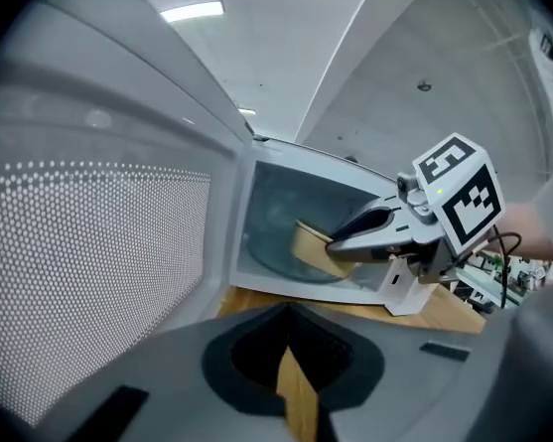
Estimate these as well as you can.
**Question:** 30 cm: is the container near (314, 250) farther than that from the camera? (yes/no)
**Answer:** no

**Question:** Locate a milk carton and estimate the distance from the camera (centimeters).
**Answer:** I don't see any milk carton in this image.

